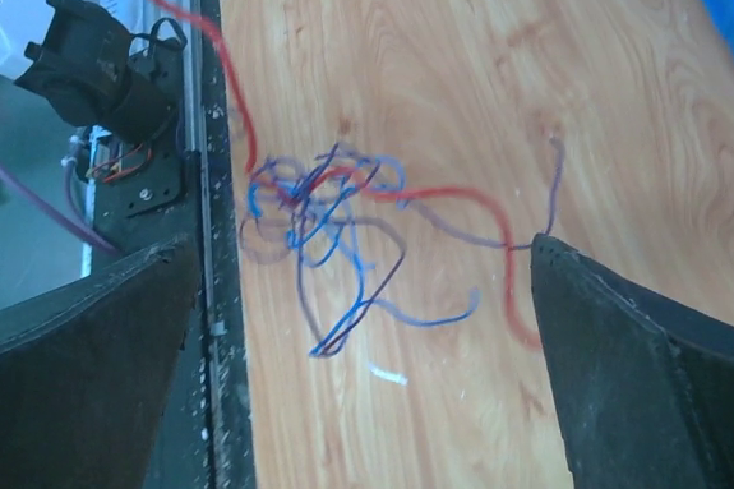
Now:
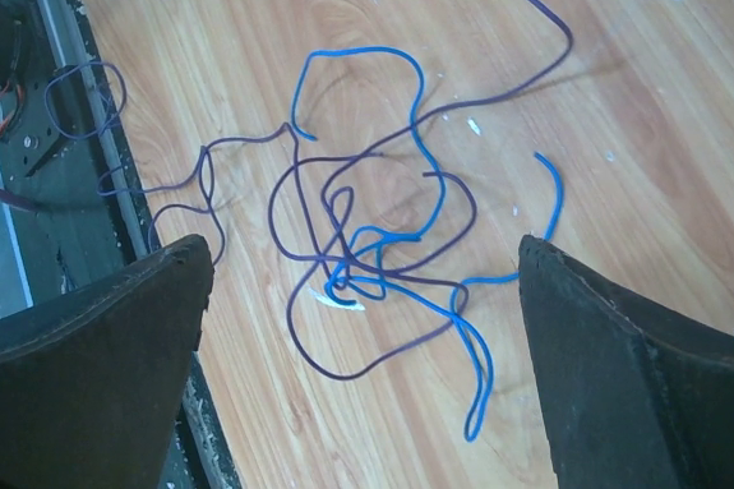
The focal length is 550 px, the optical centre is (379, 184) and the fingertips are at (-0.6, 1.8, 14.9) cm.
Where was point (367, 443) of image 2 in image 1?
[383, 477]
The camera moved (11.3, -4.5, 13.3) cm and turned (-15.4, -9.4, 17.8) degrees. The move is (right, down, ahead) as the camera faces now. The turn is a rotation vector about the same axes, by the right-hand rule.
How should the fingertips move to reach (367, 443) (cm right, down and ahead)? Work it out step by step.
Same point in image 1: (383, 477)
Lens distortion: small
Without the rotation = (383, 477) rotated by (15.4, 9.4, -17.8) degrees = (531, 287)
Shift in x = 531 - 367 = 164 px
Pixels from centre = 531 - 379 = 152 px
Depth = (focal length · move right - pixels from centre · move ahead) / shift = (550 · 11.3 - 152 · 13.3) / 164 = (6215 - 2021.6) / 164 = 4193.4 / 164 = 25.6 cm
Right of the camera = (x - centre x) · depth / focal length = (367 - 379) · 25.6 / 550 = -0.6 cm
Down from the camera = (y - centre y) · depth / focal length = (443 - 184) · 25.6 / 550 = 12.1 cm
Offset = (right, down, depth) - fingertips = (-0.6, 12.1, 25.6) - (-0.6, 1.8, 14.9) = (0.0, 10.3, 10.7) cm
Between the fingers? no
